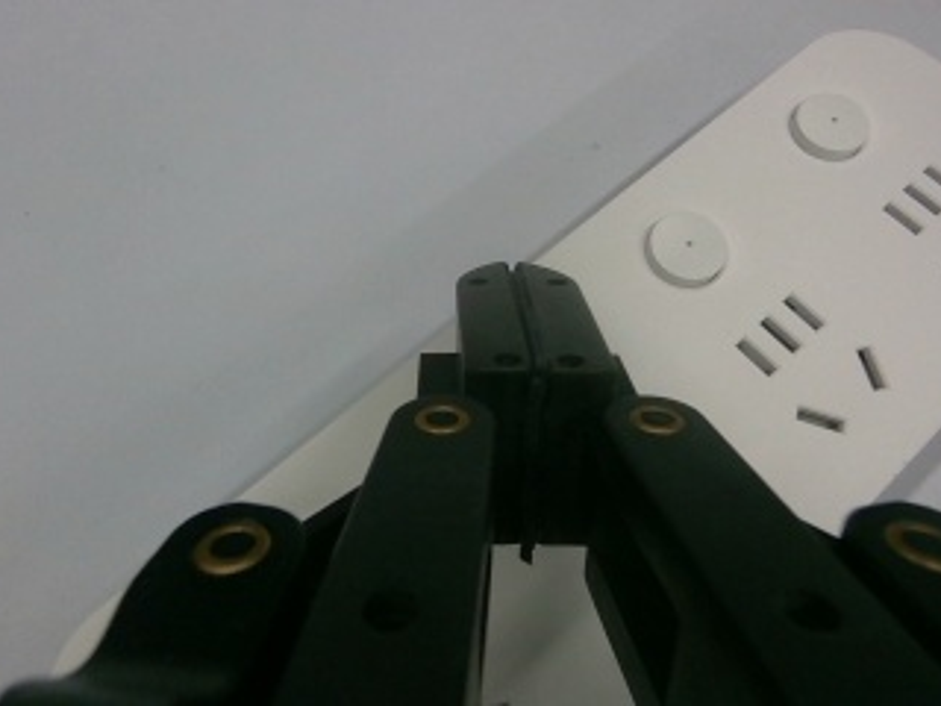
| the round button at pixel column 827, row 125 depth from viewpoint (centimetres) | 12.5 |
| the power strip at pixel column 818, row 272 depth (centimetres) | 11.6 |
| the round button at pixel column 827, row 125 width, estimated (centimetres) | 1.5 |
